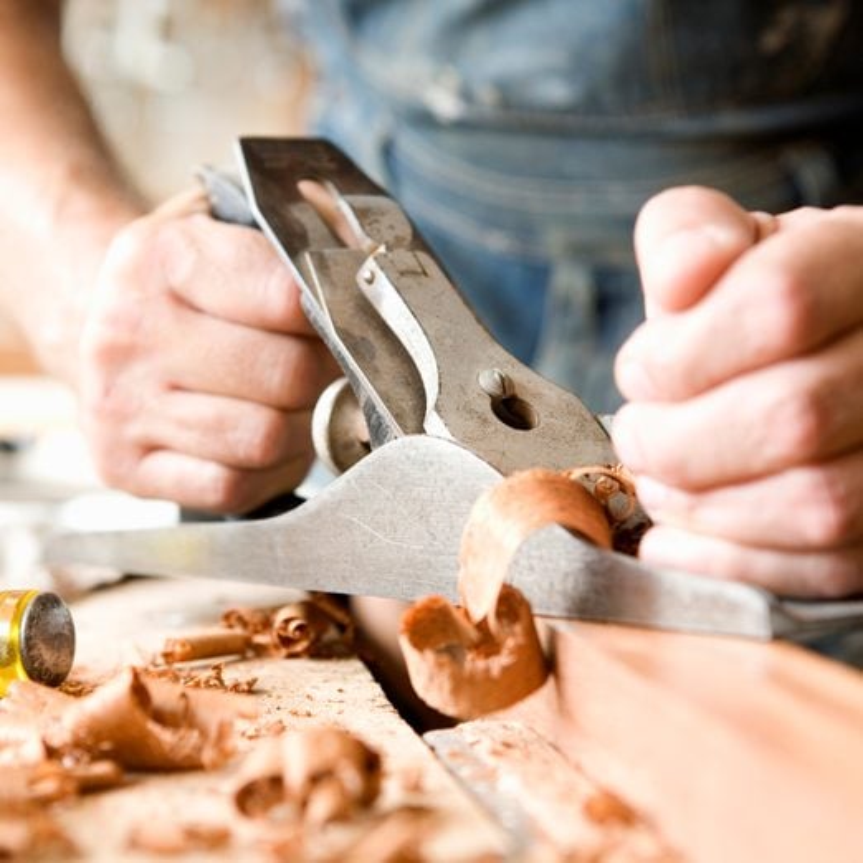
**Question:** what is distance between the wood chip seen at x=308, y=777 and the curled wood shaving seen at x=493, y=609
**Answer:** 8.6 centimetres.

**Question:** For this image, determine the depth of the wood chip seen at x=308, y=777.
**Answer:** 53.4 centimetres.

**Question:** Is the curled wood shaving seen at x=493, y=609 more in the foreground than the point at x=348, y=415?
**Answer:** Yes.

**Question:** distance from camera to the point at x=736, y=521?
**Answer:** 58.4 centimetres.

